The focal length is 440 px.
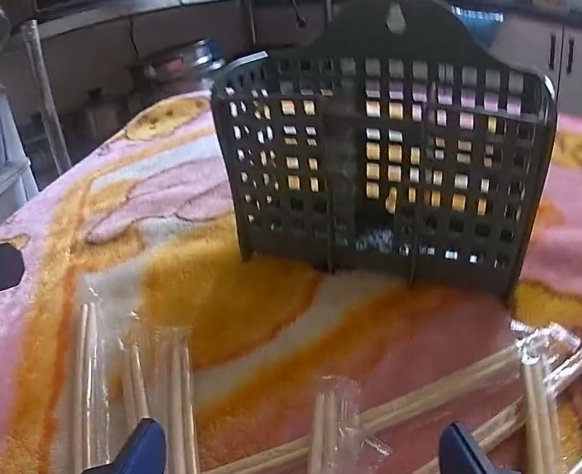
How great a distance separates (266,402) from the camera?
0.599ft

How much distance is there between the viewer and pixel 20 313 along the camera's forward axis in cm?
26.1

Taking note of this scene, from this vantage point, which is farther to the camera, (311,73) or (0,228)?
(0,228)

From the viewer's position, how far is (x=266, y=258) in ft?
0.910

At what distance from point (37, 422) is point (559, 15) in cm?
159.1

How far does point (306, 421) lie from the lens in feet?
0.562

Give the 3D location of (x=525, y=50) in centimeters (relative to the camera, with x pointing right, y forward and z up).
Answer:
(76.4, 121.4, 66.4)

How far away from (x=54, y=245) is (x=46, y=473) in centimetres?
22.7

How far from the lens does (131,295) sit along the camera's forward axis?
26.1cm

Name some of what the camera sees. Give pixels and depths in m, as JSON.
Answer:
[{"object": "dark green holder", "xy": [385, 149], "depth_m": 0.212}]

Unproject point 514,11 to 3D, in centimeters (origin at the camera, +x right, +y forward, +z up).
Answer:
(71.7, 116.8, 78.8)

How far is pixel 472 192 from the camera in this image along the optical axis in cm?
20.3

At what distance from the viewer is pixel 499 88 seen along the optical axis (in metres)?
0.229

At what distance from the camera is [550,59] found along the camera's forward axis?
1.179 m

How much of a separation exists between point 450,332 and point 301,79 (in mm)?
184

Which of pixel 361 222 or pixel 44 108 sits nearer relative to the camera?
pixel 361 222

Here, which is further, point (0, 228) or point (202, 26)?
point (202, 26)

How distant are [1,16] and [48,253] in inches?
24.26
